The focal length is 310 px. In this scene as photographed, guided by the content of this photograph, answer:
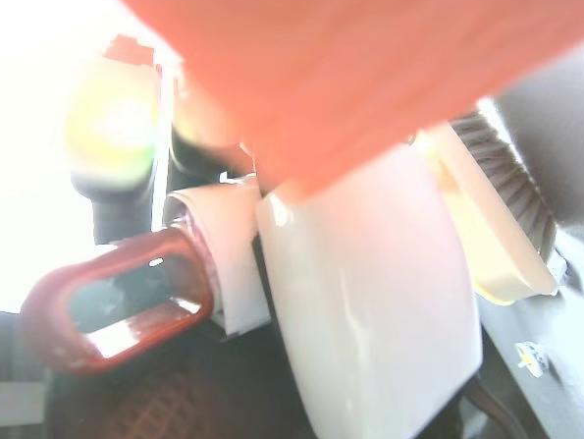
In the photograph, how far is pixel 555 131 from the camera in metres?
0.15

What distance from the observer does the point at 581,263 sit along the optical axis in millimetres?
181

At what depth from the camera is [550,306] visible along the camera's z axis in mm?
259

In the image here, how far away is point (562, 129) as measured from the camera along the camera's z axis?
0.14m

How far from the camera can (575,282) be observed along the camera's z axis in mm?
197

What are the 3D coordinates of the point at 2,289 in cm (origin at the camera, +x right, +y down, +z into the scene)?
(-53.5, 12.7, 54.2)

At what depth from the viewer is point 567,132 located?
14.1 centimetres

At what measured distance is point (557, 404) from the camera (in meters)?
0.38

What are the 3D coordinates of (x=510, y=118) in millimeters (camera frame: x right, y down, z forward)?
(128, -59, 181)

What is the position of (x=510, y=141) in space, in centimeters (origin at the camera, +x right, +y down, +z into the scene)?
(13.8, -4.9, 19.4)

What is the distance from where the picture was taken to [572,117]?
13.4 centimetres

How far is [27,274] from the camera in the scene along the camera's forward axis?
54.3cm
